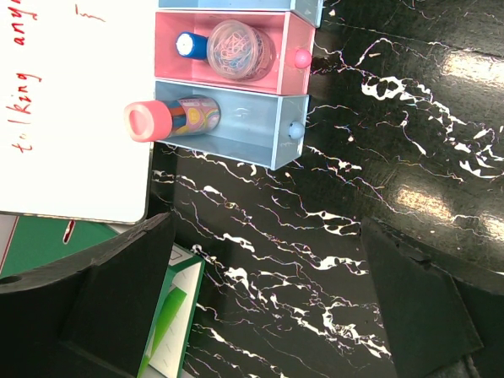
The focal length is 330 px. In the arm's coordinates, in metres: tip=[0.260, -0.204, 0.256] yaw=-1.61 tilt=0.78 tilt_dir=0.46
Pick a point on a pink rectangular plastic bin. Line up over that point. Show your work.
Pink rectangular plastic bin: pixel (291, 34)
Spot straight below the gripper: (364, 158)
Gap right in the image ≈ -0.062 m
Gap up in the image ≈ 0.122 m
Image right, in the arm's axes = (cos(yaw), sin(yaw)) = (cos(-1.61), sin(-1.61)) = (-0.039, -0.999)
Image up, in the arm's axes = (-sin(yaw), cos(yaw)) = (0.999, -0.039)
Move = gap right * image right + gap up * image up = -0.062 * (-0.039, -0.999) + 0.122 * (0.999, -0.039) = (0.124, 0.057) m
New position = tip + move = (0.260, -0.204) + (0.124, 0.057) = (0.384, -0.147) m
Length of the move = sqrt(0.124^2 + 0.057^2) = 0.136 m
Lined up to begin with (within 0.02 m)? 0.136 >= 0.02, so no
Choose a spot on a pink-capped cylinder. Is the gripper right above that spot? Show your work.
Pink-capped cylinder: pixel (150, 121)
Spot straight below the gripper: (364, 158)
Gap right in the image ≈ -0.188 m
Gap up in the image ≈ 0.040 m
Image right, in the arm's axes = (cos(yaw), sin(yaw)) = (cos(-1.61), sin(-1.61)) = (-0.039, -0.999)
Image up, in the arm's axes = (-sin(yaw), cos(yaw)) = (0.999, -0.039)
Move = gap right * image right + gap up * image up = -0.188 * (-0.039, -0.999) + 0.040 * (0.999, -0.039) = (0.047, 0.186) m
New position = tip + move = (0.260, -0.204) + (0.047, 0.186) = (0.307, -0.018) m
Length of the move = sqrt(0.047^2 + 0.186^2) = 0.192 m
Lined up (within 0.02 m)? 0.192 >= 0.02, so no
